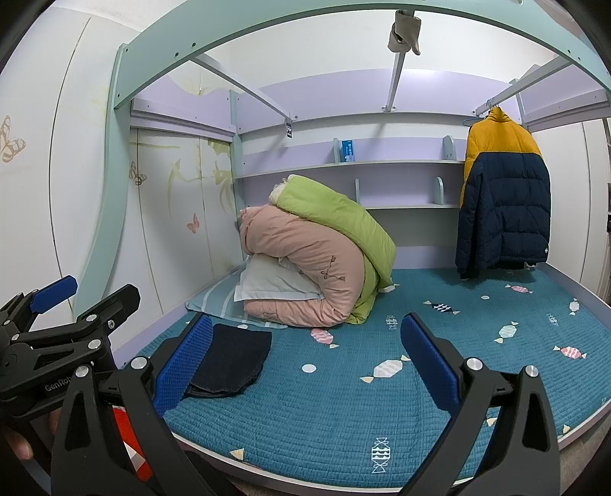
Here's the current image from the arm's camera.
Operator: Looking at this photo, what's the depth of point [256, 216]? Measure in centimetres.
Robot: Point [256, 216] sits about 91.8 cm away.
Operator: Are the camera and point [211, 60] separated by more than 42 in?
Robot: No
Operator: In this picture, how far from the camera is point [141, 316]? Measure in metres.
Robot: It's about 0.722 m away.
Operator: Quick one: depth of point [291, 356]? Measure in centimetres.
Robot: That's 70.3 cm.
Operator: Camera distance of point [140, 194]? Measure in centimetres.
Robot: 73.5 cm, roughly.
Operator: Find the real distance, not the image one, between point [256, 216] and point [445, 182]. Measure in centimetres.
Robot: About 99.4 cm, straight-line.
